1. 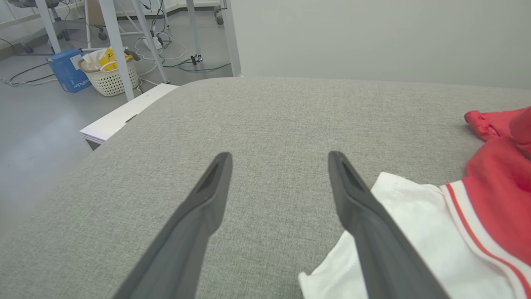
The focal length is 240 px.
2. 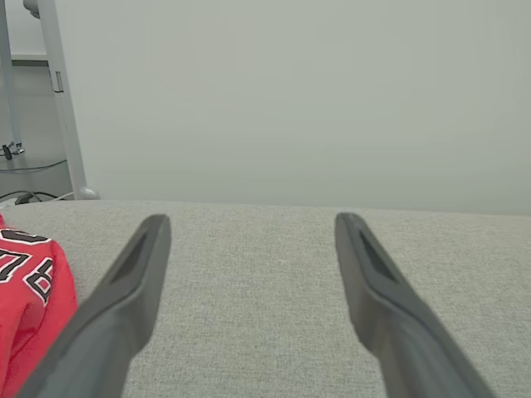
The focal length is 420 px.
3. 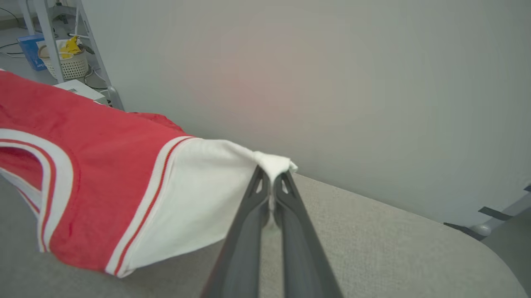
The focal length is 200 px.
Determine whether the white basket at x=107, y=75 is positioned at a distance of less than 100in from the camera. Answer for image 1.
Yep

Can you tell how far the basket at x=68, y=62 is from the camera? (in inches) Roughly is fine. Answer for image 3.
Maybe 47in.

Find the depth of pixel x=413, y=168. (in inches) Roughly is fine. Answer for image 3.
Its depth is about 17in.

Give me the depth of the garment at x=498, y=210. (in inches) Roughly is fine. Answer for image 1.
Its depth is about 6in.

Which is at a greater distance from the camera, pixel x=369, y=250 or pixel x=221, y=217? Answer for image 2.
Pixel x=221, y=217, I'd say.

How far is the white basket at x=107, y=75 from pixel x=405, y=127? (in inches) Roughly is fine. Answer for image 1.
It's about 56in.

